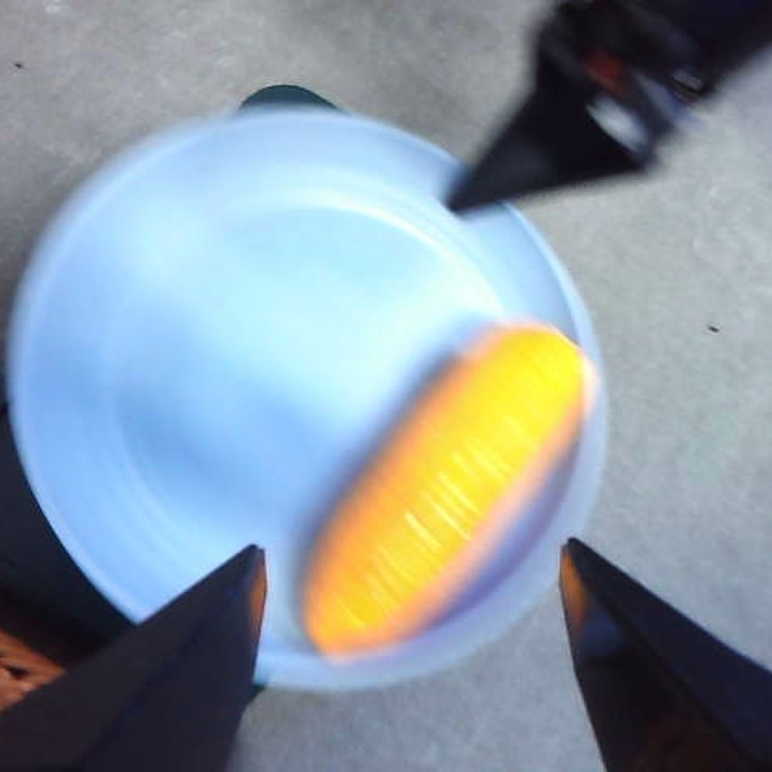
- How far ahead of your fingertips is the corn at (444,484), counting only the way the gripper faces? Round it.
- 13 cm
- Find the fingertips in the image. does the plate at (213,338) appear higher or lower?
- Higher
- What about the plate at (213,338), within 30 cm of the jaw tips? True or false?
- True
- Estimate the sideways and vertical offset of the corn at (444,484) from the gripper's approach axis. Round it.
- 1 cm to the right and 5 cm down
